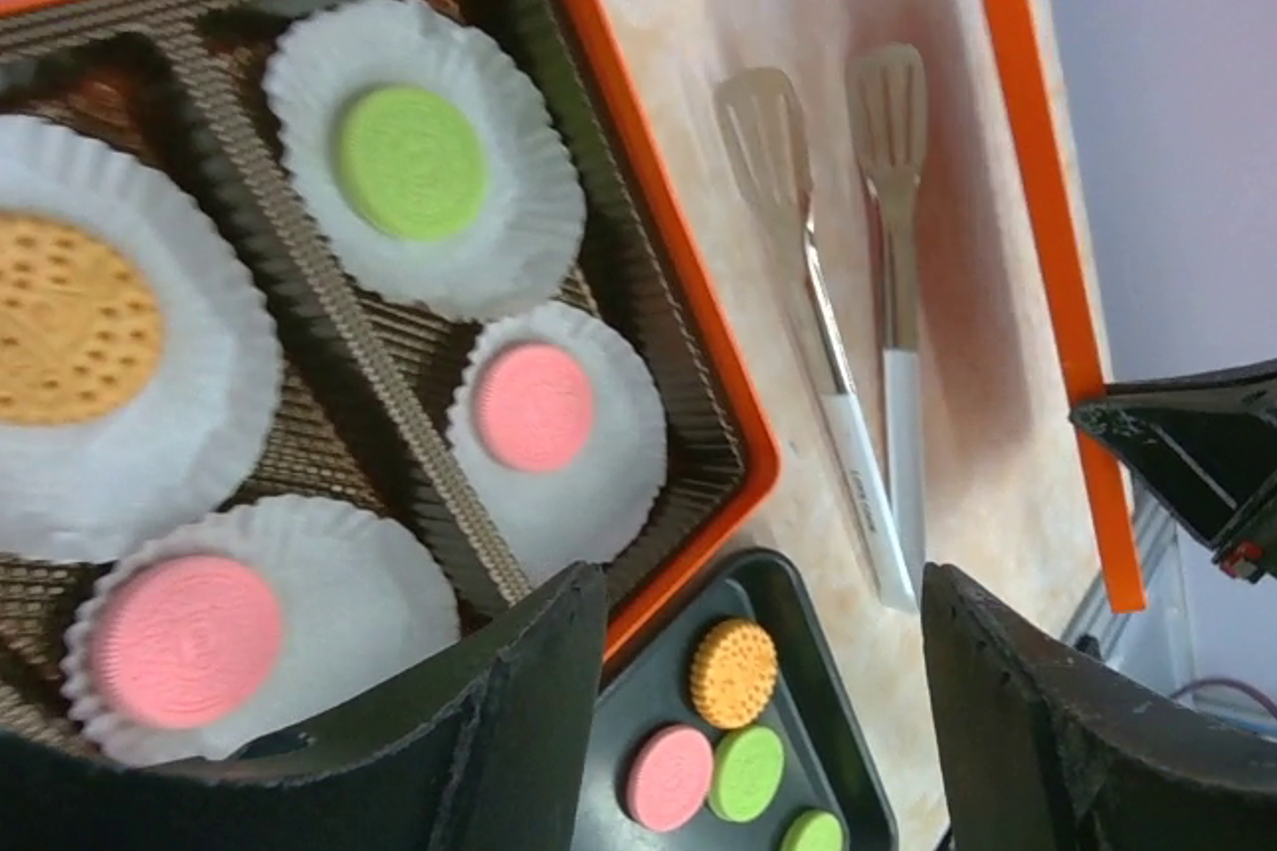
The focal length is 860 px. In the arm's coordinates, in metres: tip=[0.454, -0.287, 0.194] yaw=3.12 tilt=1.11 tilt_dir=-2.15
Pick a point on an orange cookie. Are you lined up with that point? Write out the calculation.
Orange cookie: pixel (32, 303)
Spot straight below the gripper: (389, 531)
Gap right in the image ~ -0.082 m
Gap up in the image ~ 0.056 m
Image right, in the arm's axes = (cos(yaw), sin(yaw)) = (cos(3.12), sin(3.12)) = (-1.000, 0.022)
Image up, in the arm's axes = (-sin(yaw), cos(yaw)) = (-0.022, -1.000)
Move = gap right * image right + gap up * image up = -0.082 * (-1.000, 0.022) + 0.056 * (-0.022, -1.000) = (0.081, -0.058) m
Goal = tip + move = (0.454, -0.287) + (0.081, -0.058) = (0.535, -0.345) m
Length of the move = sqrt(0.081**2 + (-0.058)**2) = 0.100 m
Lined up (within 0.02 m)? 0.100 >= 0.02, so no
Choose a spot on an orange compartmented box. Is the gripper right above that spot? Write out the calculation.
Orange compartmented box: pixel (125, 66)
Spot straight below the gripper: (389, 531)
Gap right in the image ~ -0.067 m
Gap up in the image ~ 0.110 m
Image right, in the arm's axes = (cos(yaw), sin(yaw)) = (cos(3.12), sin(3.12)) = (-1.000, 0.022)
Image up, in the arm's axes = (-sin(yaw), cos(yaw)) = (-0.022, -1.000)
Move = gap right * image right + gap up * image up = -0.067 * (-1.000, 0.022) + 0.110 * (-0.022, -1.000) = (0.065, -0.111) m
Goal = tip + move = (0.454, -0.287) + (0.065, -0.111) = (0.519, -0.398) m
Length of the move = sqrt(0.065**2 + (-0.111)**2) = 0.129 m
Lined up (within 0.02 m)? 0.129 >= 0.02, so no
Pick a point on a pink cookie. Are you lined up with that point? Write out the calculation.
Pink cookie: pixel (189, 628)
Spot straight below the gripper: (389, 531)
Gap right in the image ~ -0.051 m
Gap up in the image ~ -0.022 m
Image right, in the arm's axes = (cos(yaw), sin(yaw)) = (cos(3.12), sin(3.12)) = (-1.000, 0.022)
Image up, in the arm's axes = (-sin(yaw), cos(yaw)) = (-0.022, -1.000)
Move = gap right * image right + gap up * image up = -0.051 * (-1.000, 0.022) + (-0.022) * (-0.022, -1.000) = (0.051, 0.021) m
Goal = tip + move = (0.454, -0.287) + (0.051, 0.021) = (0.505, -0.266) m
Length of the move = sqrt(0.051**2 + 0.021**2) = 0.055 m
Lined up (within 0.02 m)? 0.055 >= 0.02, so no
